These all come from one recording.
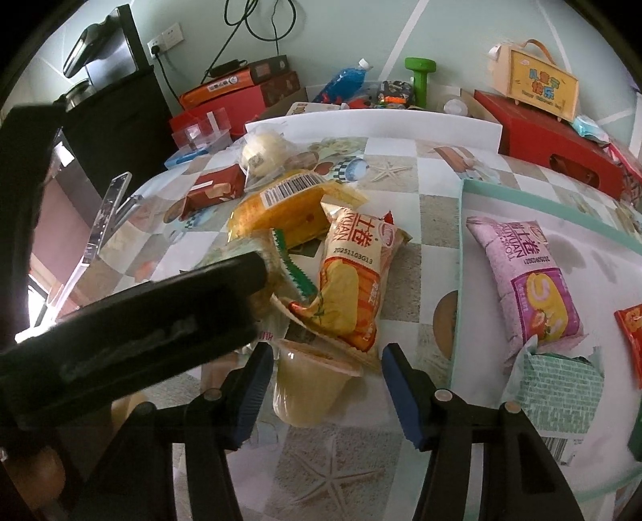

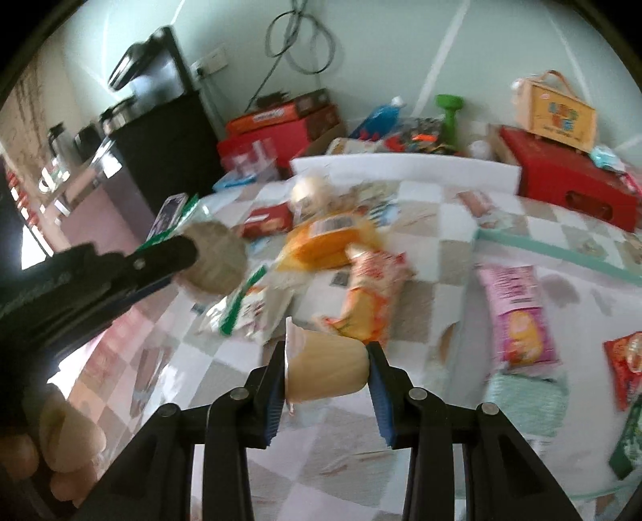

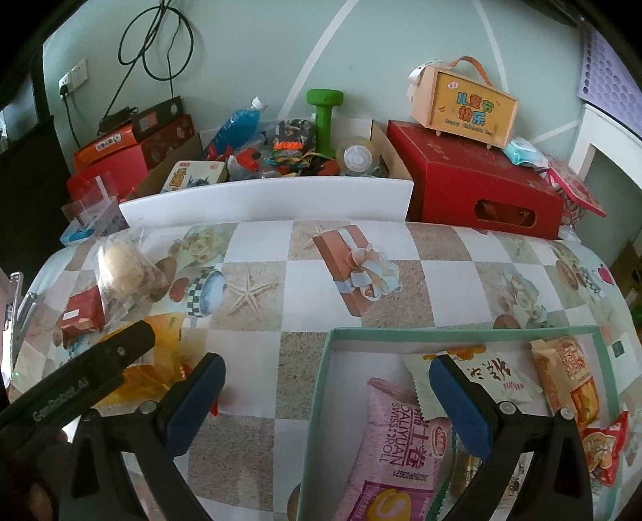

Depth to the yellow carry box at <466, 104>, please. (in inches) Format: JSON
{"answer_in": 12.3}
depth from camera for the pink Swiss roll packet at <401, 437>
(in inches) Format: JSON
{"answer_in": 3.9}
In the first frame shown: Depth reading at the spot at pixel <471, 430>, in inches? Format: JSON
{"answer_in": 2.1}
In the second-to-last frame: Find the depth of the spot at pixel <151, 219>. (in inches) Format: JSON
{"answer_in": 20.7}
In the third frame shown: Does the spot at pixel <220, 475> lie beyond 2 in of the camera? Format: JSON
{"answer": true}
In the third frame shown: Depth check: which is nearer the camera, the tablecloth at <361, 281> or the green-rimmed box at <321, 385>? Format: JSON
{"answer": "green-rimmed box"}
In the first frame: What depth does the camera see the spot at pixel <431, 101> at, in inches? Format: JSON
{"answer_in": 17.1}
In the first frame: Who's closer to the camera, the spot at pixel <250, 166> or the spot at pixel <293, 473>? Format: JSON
{"answer": "spot at pixel <293, 473>"}
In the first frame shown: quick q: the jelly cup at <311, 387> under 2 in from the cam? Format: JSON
{"answer": false}
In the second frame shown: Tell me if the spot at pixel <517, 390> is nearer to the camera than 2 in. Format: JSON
{"answer": false}
